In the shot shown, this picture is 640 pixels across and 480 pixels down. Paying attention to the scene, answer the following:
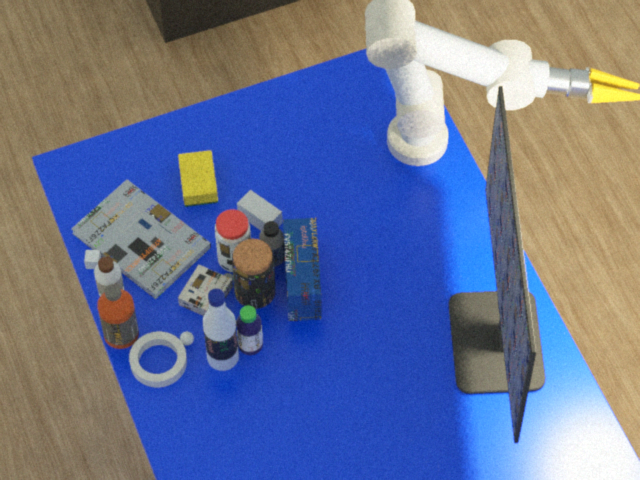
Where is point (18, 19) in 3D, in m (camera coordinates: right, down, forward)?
(-0.814, -0.596, 4.861)

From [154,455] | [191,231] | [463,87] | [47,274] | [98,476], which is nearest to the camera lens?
[154,455]

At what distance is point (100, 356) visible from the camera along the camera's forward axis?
4.307 meters

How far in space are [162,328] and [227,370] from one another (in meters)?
0.158

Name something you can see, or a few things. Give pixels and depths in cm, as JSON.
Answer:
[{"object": "jar", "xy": [253, 273], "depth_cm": 338.2}, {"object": "monitor", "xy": [504, 313], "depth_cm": 326.2}]

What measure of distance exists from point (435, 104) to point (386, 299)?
1.302ft

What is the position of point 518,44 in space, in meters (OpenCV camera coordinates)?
(0.388, -0.383, 3.523)

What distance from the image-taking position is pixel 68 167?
367.6 cm

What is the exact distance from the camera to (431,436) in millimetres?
3346

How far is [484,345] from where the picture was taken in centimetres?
343.7

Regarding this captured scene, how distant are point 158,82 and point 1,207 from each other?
54.4 cm

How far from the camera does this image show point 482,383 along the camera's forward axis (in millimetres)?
3393

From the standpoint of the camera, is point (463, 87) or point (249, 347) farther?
point (463, 87)

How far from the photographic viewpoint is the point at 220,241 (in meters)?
3.453

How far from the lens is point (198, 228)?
3.595m

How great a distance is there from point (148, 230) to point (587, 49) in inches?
66.34

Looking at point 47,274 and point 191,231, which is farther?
point 47,274

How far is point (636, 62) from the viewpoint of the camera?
4.769 m
